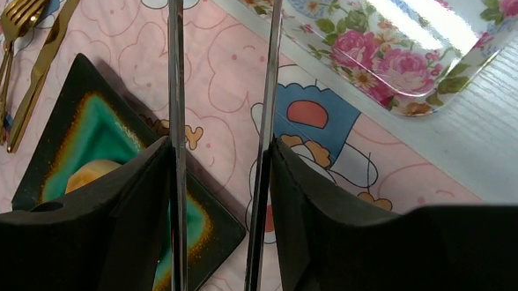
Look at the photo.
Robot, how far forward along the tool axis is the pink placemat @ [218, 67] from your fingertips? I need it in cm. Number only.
10.4
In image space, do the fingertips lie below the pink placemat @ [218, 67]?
yes
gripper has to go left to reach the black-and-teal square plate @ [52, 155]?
yes
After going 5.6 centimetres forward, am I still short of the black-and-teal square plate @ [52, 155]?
yes
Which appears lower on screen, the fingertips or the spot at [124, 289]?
the spot at [124, 289]
